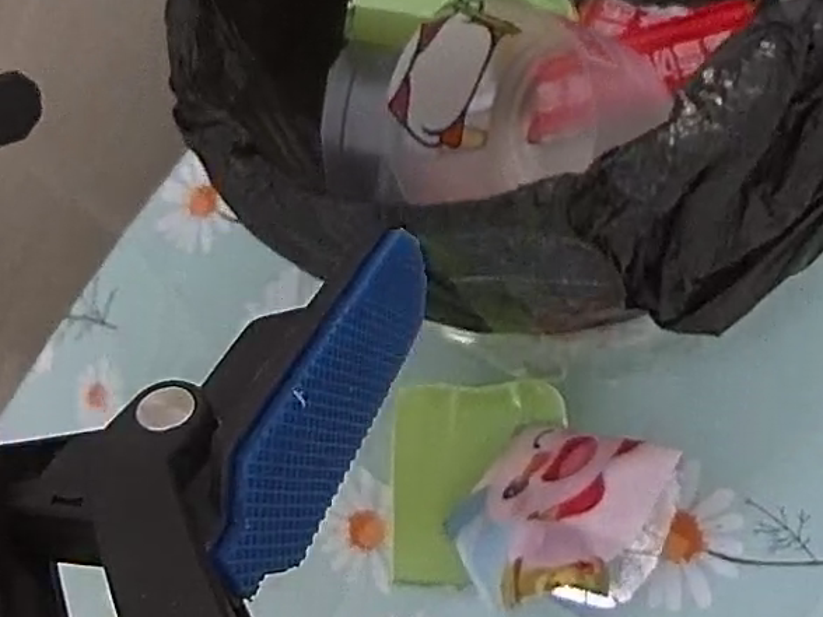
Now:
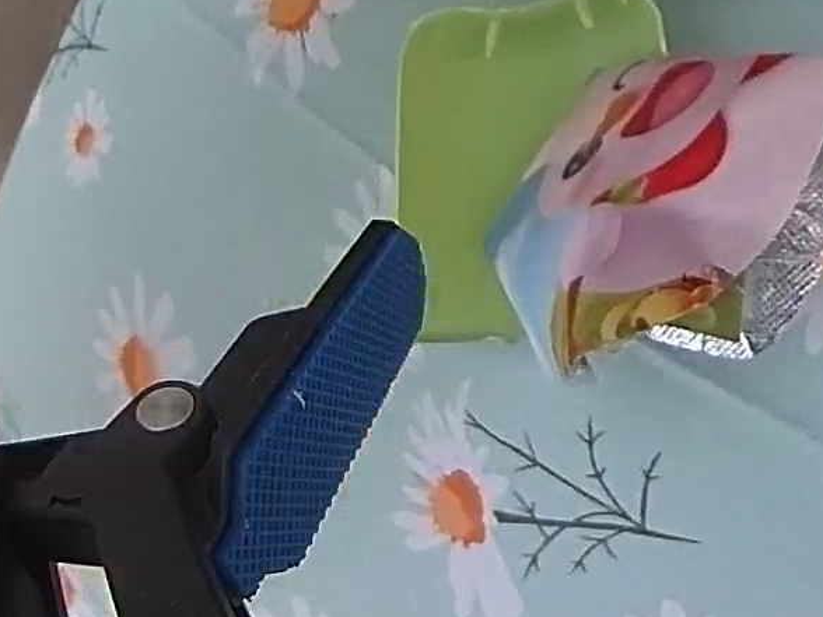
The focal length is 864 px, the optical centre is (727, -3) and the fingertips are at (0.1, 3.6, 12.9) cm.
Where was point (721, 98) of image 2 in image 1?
[601, 464]
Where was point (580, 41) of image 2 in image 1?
[511, 412]
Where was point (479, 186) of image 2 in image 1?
[443, 490]
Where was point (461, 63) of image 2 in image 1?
[431, 413]
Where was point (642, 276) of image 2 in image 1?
[556, 559]
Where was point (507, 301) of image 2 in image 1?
[462, 565]
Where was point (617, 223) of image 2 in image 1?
[542, 531]
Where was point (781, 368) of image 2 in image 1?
[633, 616]
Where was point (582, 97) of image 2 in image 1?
[512, 442]
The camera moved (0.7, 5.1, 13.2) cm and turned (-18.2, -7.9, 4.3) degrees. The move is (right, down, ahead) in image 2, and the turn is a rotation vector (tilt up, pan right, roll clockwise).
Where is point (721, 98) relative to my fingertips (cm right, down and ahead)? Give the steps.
Same point in image 1: (601, 464)
Lens distortion: too large to triangulate
Depth: about 17.3 cm
Right of the camera = (x - centre x) * depth / focal length = (721 - 727) * 17.3 / 864 = -0.1 cm
Down from the camera = (y - centre y) * depth / focal length = (98 - (-3)) * 17.3 / 864 = 2.0 cm
Offset = (right, down, depth) - fingertips = (-0.1, 2.0, 17.3) - (0.1, 3.6, 12.9) = (-0.2, -1.6, 4.4) cm
Between the fingers? no
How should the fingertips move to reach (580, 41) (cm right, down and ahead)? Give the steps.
Same point in image 1: (511, 412)
Lens distortion: too large to triangulate
Depth: about 21.5 cm
Right of the camera = (x - centre x) * depth / focal length = (580 - 727) * 21.5 / 864 = -3.7 cm
Down from the camera = (y - centre y) * depth / focal length = (41 - (-3)) * 21.5 / 864 = 1.1 cm
Offset = (right, down, depth) - fingertips = (-3.7, 1.1, 21.5) - (0.1, 3.6, 12.9) = (-3.8, -2.5, 8.6) cm
Between the fingers? no
